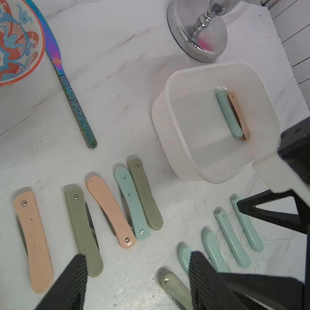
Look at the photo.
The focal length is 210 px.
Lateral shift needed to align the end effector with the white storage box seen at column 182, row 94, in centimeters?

right: 9.7

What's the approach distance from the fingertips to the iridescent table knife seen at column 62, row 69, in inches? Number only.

9.4

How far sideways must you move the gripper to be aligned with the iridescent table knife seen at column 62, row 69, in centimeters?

left: 9.6

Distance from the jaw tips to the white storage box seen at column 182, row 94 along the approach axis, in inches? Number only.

12.5

